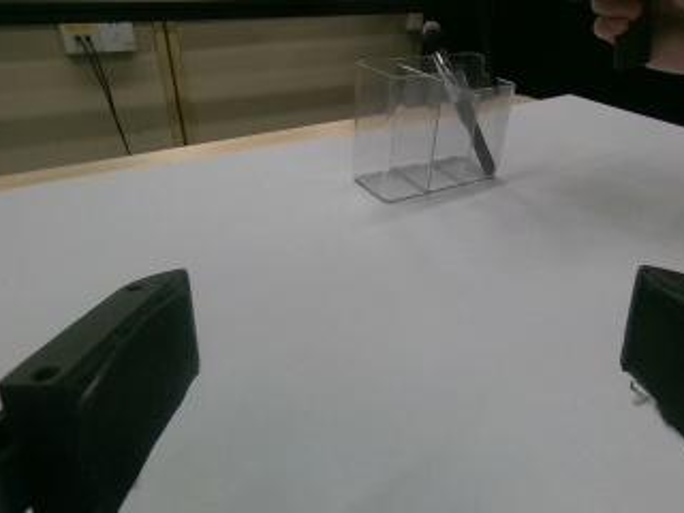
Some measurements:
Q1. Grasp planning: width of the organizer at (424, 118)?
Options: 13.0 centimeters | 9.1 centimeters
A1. 13.0 centimeters

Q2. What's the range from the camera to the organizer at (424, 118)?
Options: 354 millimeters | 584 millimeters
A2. 354 millimeters

